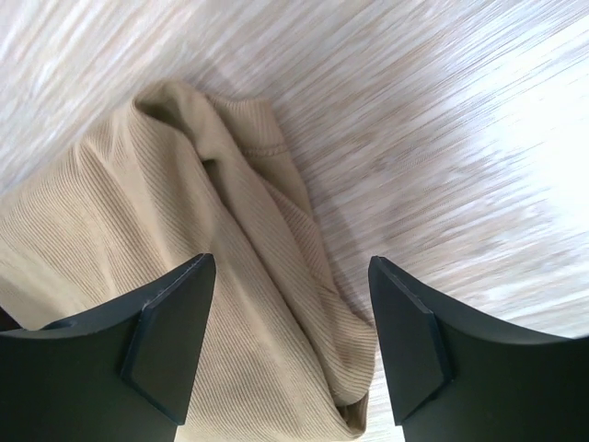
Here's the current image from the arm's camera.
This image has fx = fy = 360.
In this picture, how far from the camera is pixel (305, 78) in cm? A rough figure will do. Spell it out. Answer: fourteen centimetres
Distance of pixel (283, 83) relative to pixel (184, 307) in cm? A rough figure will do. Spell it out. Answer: nine centimetres
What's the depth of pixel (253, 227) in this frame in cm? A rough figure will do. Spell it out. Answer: fourteen centimetres
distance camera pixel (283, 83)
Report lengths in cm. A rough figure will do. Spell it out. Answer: fifteen centimetres
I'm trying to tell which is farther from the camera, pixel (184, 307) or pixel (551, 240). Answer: pixel (551, 240)
